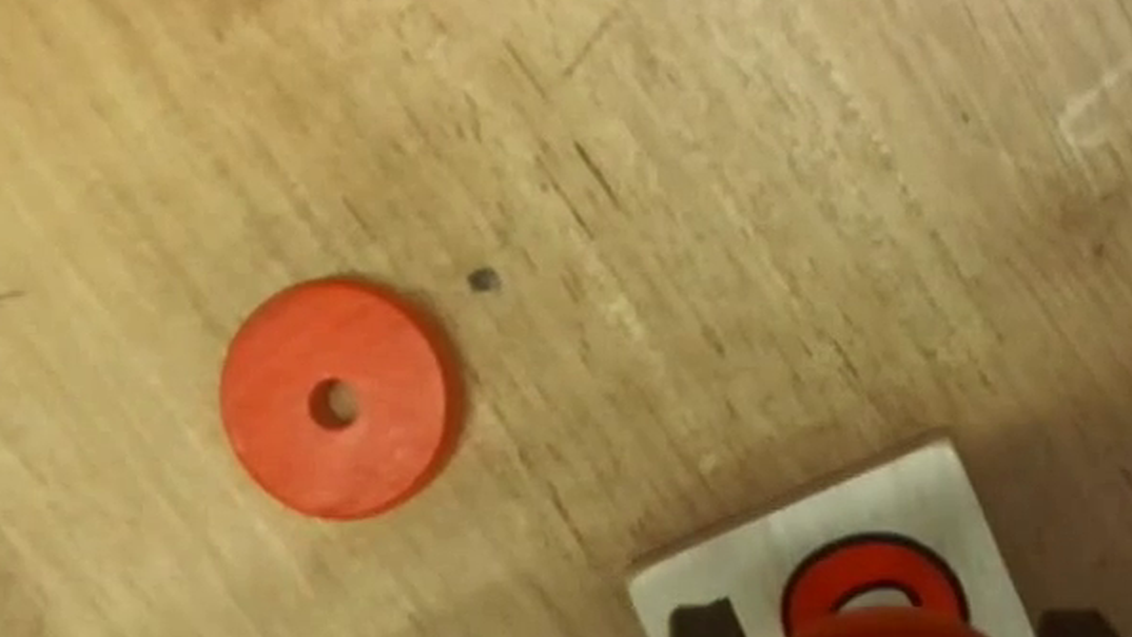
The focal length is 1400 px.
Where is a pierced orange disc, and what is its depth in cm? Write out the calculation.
Pixel: (341, 402)
Edge pixels: (302, 285), (378, 513)
Apparent size = sqrt((378 - 302)^2 + (513 - 285)^2) = 240 px
Real size: about 3.6 cm
Distance from the camera = focal length * real size / apparent size = 1400 * 3.6 / 240 = 21.0 cm
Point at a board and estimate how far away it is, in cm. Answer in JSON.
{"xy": [874, 540], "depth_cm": 21.5}
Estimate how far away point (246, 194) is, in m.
0.22
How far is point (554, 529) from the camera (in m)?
0.22
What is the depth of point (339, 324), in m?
0.21
